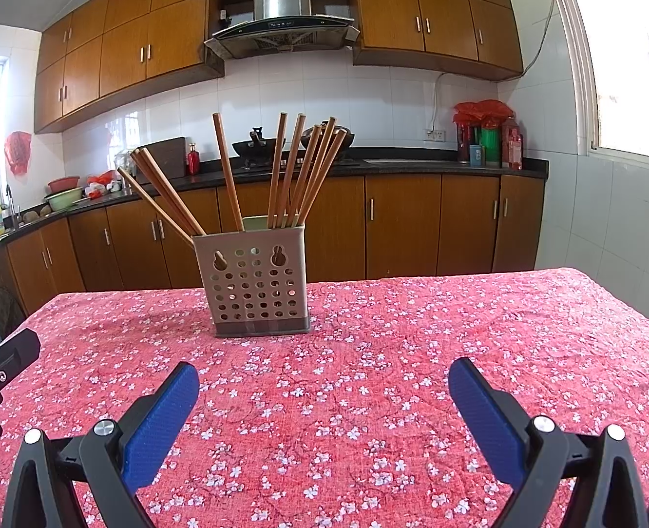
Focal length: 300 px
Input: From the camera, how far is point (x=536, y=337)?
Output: Roughly 32.0 centimetres.
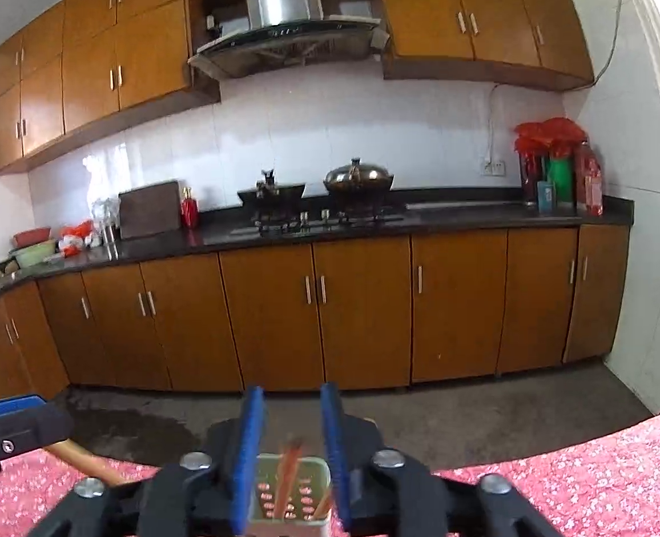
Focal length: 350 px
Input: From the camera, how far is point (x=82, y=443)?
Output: Roughly 115.4 centimetres.
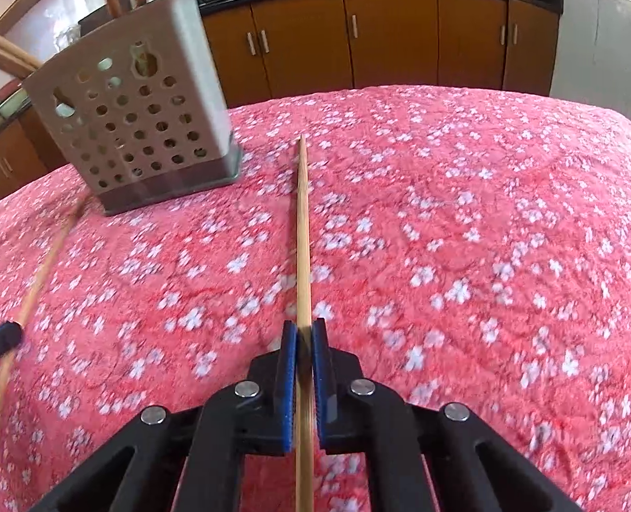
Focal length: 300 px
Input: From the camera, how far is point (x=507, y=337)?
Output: Roughly 11.0 centimetres.
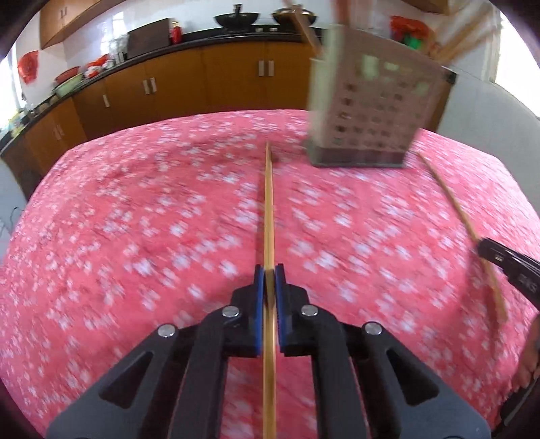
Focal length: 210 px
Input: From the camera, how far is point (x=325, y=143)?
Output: Roughly 18.0 centimetres.
